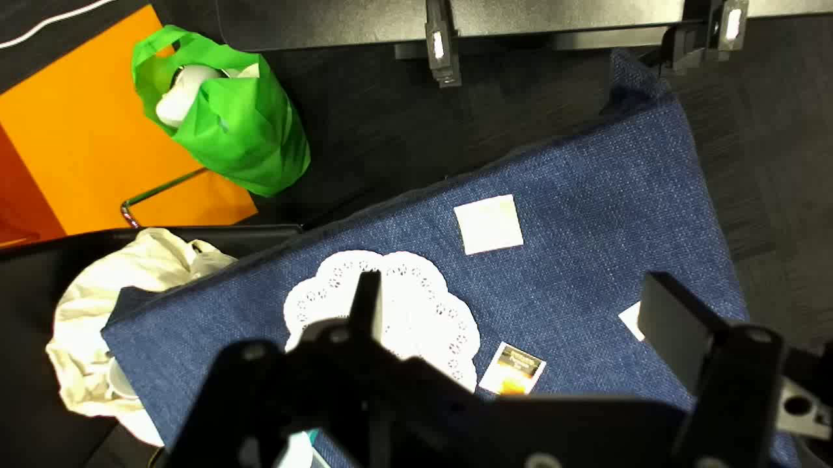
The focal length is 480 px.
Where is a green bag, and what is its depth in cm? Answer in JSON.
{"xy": [241, 135], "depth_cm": 104.1}
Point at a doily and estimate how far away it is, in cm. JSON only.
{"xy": [429, 330], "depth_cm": 56.3}
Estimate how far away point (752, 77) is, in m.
1.100
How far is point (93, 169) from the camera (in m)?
1.390
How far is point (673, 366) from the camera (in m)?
0.139
